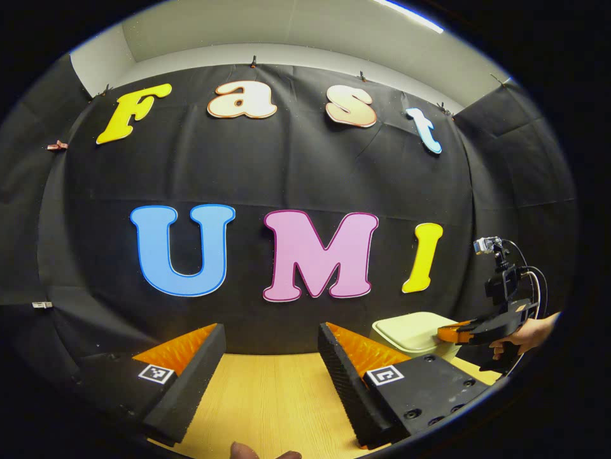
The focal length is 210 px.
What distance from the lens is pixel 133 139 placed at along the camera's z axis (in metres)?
0.450

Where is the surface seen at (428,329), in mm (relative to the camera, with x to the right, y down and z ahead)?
(308, 258, 366)

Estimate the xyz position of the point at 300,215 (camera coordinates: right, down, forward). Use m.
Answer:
(-0.013, -0.044, 0.581)

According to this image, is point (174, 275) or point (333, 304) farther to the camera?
point (333, 304)

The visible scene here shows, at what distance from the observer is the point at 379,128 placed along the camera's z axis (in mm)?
665

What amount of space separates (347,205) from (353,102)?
49.8 cm

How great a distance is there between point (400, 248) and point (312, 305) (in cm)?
38.0

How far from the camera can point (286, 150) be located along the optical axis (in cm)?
57.8

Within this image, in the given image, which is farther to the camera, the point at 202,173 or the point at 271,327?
the point at 271,327

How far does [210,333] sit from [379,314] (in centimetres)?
71.1

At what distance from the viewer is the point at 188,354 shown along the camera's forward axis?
0.080 m

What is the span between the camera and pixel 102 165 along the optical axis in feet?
1.378

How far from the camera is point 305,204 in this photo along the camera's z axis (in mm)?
591

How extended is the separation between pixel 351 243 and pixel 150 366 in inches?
24.07

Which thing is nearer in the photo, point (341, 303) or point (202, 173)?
point (202, 173)

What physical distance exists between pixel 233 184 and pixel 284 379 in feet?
2.361

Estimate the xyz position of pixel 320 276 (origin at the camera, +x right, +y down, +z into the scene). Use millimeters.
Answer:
(49, 163, 607)

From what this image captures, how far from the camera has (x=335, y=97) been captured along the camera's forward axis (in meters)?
0.645

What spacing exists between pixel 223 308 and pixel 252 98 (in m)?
0.814

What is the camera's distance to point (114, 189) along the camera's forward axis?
43.8 cm

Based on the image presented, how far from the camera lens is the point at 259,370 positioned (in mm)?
538
